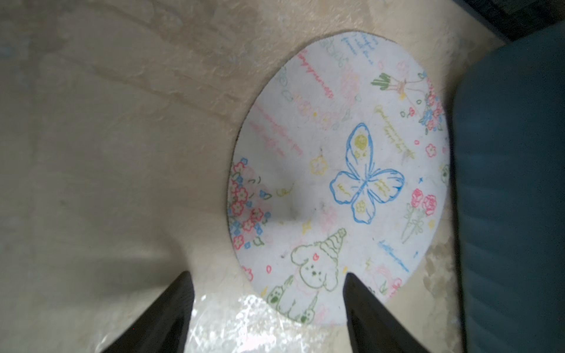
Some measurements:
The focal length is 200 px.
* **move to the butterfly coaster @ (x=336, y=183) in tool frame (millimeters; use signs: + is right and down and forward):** +36, -28, +43
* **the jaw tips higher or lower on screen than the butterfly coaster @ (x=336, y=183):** lower
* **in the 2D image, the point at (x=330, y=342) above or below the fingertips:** below
